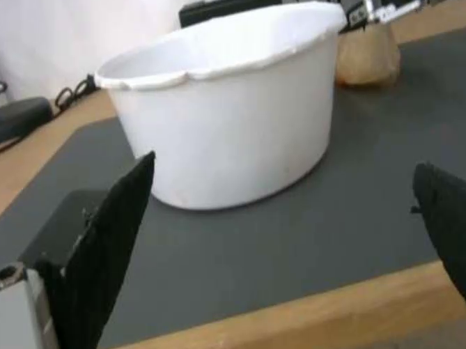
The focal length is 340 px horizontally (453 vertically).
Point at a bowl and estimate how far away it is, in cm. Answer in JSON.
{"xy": [228, 118], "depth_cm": 23.2}
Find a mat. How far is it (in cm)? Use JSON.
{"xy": [410, 146], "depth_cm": 29.3}
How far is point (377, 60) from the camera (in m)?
0.39
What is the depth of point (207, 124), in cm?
23.3
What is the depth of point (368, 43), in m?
0.40
